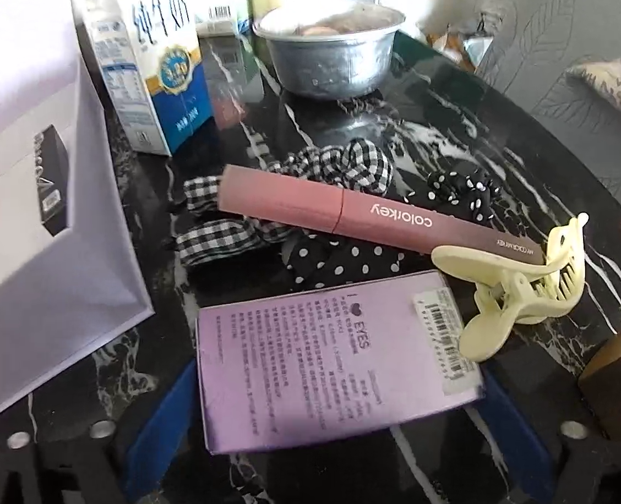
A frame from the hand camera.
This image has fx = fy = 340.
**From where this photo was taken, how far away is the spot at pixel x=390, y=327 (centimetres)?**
Close to 10.7 centimeters.

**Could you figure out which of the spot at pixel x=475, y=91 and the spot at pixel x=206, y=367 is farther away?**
My answer is the spot at pixel x=475, y=91.

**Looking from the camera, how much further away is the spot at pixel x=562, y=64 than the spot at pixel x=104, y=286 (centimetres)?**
Depth difference is 16.6 centimeters.

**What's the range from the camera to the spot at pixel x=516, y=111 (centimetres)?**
The spot at pixel x=516, y=111 sits about 21.1 centimeters away.

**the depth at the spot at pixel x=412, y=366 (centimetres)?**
Depth: 9.9 centimeters.

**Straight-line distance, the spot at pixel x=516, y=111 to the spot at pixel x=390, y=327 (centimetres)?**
approx 21.6 centimeters

